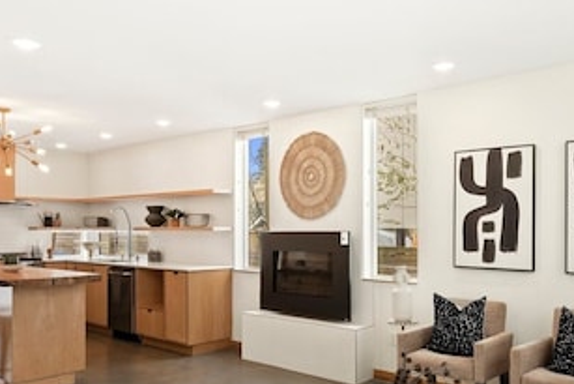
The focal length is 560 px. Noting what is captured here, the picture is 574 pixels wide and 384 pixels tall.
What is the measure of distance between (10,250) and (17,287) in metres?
3.99

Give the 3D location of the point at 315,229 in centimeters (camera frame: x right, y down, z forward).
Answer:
(31, 41, 587)

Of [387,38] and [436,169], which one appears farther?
[436,169]

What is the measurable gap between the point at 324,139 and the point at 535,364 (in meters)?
3.07

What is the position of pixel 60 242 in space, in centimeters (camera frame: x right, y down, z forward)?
(-347, 81, 871)

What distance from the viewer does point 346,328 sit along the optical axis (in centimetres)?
516

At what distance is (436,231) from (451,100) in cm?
114

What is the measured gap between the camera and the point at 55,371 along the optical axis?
4912 mm

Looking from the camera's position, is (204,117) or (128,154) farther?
(128,154)

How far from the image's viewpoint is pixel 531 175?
429 cm

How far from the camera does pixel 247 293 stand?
659cm

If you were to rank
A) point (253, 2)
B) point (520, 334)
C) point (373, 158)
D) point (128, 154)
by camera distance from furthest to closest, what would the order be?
point (128, 154), point (373, 158), point (520, 334), point (253, 2)

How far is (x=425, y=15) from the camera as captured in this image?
332 cm

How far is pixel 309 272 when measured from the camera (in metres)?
5.77

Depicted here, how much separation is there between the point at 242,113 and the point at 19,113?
2.32m

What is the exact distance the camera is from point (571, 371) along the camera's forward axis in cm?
344

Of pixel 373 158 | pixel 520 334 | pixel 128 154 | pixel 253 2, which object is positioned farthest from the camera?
pixel 128 154

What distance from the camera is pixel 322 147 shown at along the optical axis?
5.83m

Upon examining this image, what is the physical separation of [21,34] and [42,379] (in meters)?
2.89

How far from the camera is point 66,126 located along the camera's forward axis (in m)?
6.87

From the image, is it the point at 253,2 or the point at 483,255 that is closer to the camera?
the point at 253,2

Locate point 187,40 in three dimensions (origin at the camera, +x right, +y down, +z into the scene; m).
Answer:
(-0.64, -0.99, 3.80)

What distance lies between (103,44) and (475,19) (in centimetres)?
242
